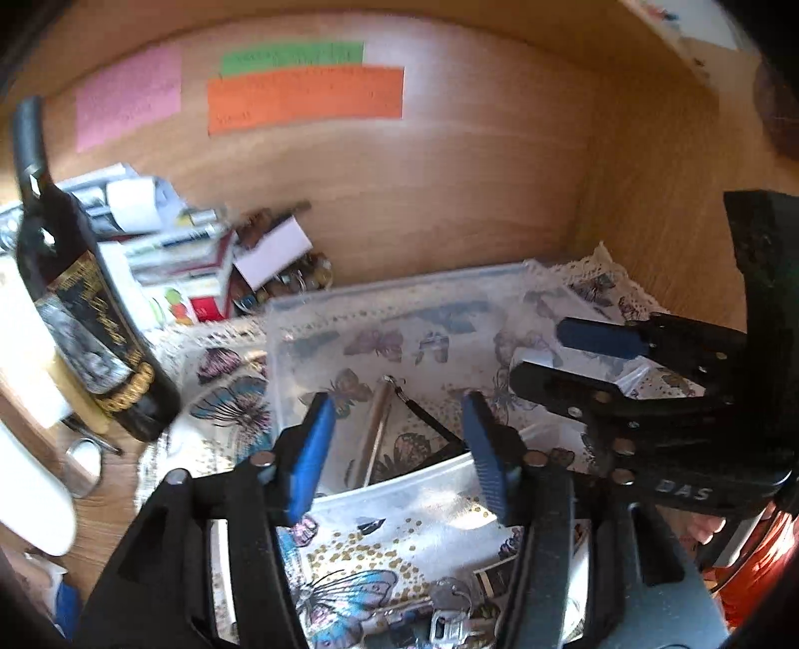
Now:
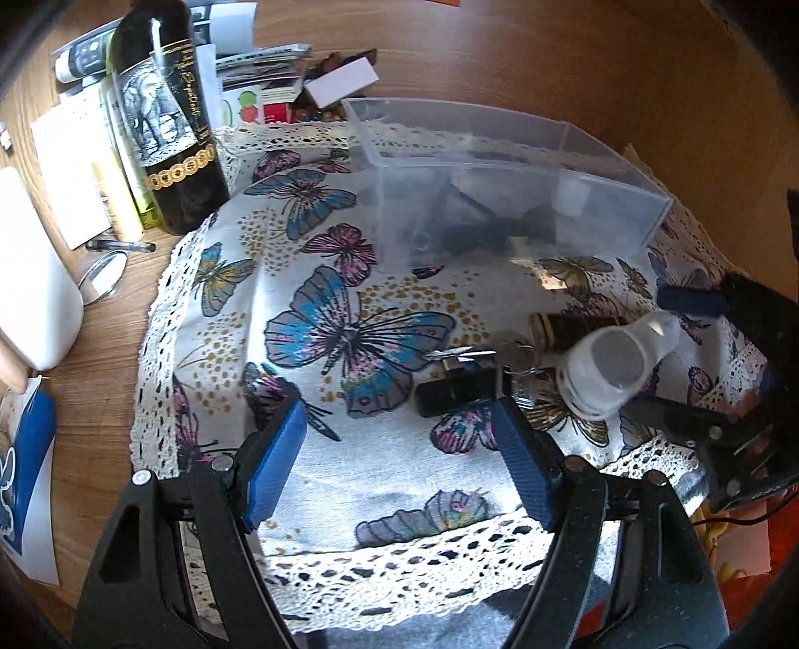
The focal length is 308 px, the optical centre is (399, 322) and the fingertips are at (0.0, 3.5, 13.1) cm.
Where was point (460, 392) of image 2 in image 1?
[399, 639]
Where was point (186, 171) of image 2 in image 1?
[129, 399]
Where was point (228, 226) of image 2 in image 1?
[182, 454]
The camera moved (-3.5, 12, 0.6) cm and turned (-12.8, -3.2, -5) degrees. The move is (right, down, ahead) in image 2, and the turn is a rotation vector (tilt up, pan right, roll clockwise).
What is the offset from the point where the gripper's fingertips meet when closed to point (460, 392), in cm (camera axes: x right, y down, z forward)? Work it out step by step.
Same point in image 1: (399, 639)
Lens distortion: too large to triangulate
Estimated depth ≈ 13.7 cm
Right of the camera = (x - centre x) · depth / focal length = (460 - 399) · 13.7 / 308 = 2.7 cm
Down from the camera = (y - centre y) · depth / focal length = (392 - 322) · 13.7 / 308 = 3.1 cm
From the fingertips = (right, down, depth) - fingertips = (2.7, 3.1, 13.7) - (0.0, 3.5, 13.1) = (2.7, -0.4, 0.6) cm
Between the fingers? maybe
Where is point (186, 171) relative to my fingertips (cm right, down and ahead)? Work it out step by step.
Same point in image 1: (129, 399)
Lens distortion: too large to triangulate
Estimated depth ≈ 17.4 cm
Right of the camera ≈ -16.5 cm
Down from the camera ≈ -11.7 cm
From the fingertips = (right, down, depth) - fingertips = (-16.5, -11.7, 17.4) - (0.0, 3.5, 13.1) = (-16.5, -15.2, 4.3) cm
Between the fingers? no
